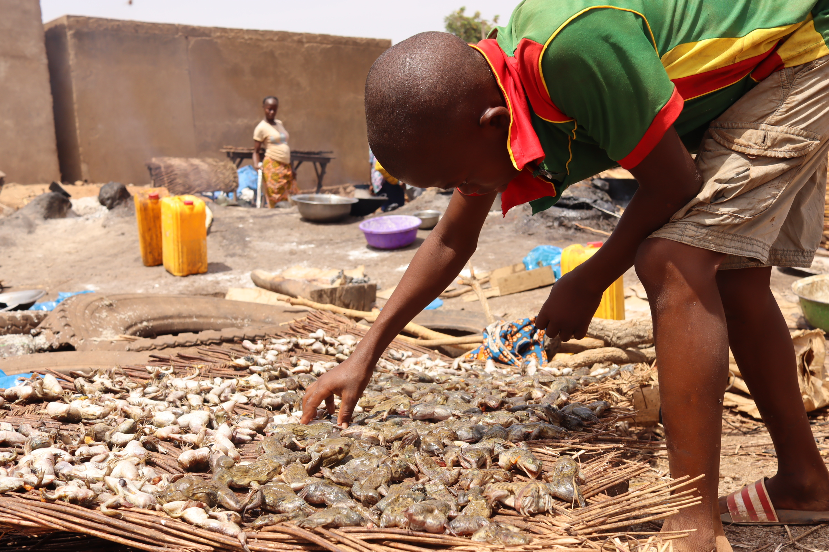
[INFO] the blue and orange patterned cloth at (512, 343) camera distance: 300.5 centimeters
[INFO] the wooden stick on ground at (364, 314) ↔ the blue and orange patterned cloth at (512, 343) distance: 84.1 centimeters
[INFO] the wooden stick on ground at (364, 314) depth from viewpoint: 359.4 centimeters
